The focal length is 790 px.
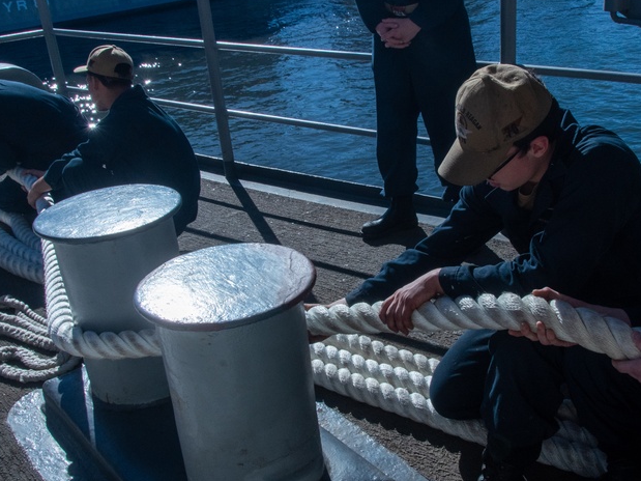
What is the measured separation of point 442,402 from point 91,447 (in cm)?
108

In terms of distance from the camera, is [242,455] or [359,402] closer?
[242,455]

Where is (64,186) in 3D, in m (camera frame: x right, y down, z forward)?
(-1.19, -0.25, 3.76)

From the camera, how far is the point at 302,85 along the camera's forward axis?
55.3 ft

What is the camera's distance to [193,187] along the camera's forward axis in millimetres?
3757

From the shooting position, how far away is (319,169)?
460 inches

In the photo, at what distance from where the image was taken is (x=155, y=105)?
3954 millimetres

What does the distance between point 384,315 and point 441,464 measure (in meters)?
0.50

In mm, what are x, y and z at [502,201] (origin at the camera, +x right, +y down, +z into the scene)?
(526, -112, 2245)

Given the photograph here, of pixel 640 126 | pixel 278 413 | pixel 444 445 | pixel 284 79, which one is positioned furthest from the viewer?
pixel 284 79

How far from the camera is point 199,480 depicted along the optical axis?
6.67ft

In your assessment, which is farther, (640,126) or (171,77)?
(171,77)

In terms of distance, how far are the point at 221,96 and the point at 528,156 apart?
10.2 ft

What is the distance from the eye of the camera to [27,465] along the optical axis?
2.57 meters

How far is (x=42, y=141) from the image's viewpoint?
14.3ft

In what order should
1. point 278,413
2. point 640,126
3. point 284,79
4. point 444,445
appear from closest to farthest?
point 278,413 < point 444,445 < point 640,126 < point 284,79

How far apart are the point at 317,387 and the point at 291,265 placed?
2.88 ft

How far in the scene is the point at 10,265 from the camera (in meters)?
3.97

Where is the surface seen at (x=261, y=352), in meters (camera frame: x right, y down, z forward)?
(-0.14, 0.26, 1.85)

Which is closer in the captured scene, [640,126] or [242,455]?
[242,455]

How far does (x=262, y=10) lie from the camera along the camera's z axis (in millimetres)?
29616

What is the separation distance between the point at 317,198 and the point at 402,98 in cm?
91

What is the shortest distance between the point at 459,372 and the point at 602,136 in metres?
0.77
